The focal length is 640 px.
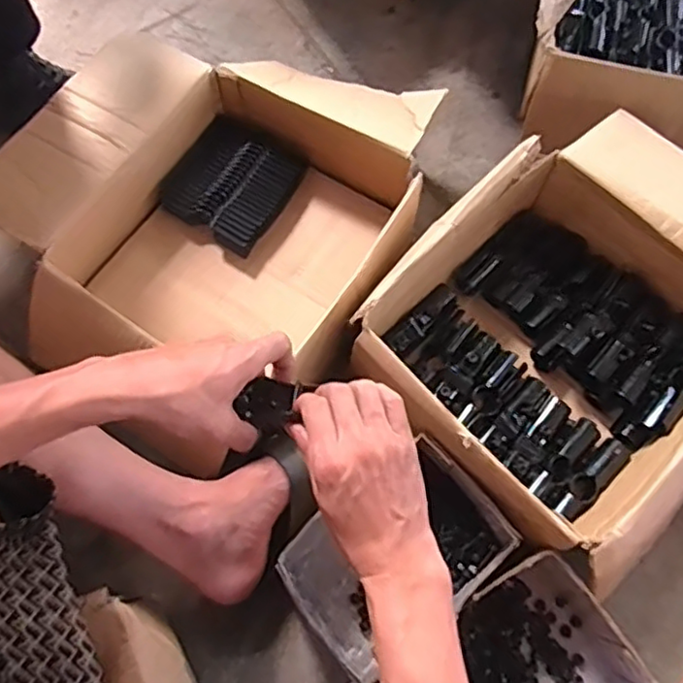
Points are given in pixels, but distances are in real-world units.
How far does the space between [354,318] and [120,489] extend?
267mm

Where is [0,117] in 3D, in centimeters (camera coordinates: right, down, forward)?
(-46.8, -30.8, 84.5)

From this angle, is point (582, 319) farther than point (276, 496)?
Yes

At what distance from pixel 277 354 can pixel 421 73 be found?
0.587m

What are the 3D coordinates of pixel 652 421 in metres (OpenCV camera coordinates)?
(0.316, 0.079, 0.675)

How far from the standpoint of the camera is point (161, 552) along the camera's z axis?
60.0 cm

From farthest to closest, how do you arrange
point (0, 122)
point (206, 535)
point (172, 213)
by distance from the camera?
1. point (0, 122)
2. point (172, 213)
3. point (206, 535)

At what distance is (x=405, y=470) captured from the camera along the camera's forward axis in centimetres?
44.9

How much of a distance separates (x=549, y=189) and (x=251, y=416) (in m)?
0.455

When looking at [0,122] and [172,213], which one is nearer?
[172,213]

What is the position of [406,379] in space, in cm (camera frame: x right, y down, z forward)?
(6.2, 3.5, 62.0)

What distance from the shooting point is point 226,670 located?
0.660 meters

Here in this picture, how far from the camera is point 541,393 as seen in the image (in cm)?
72.7

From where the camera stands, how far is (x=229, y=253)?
2.498 ft

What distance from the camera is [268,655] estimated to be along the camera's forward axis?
0.664 meters

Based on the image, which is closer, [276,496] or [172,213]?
[276,496]

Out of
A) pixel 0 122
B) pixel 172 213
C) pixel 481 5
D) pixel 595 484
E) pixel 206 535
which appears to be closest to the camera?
pixel 206 535

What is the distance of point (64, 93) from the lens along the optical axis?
0.726m

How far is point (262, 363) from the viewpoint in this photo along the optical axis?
0.473m

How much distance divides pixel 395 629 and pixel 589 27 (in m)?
0.736

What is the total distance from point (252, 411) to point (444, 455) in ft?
0.719

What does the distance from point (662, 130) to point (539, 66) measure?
167mm

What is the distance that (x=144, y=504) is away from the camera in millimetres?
586
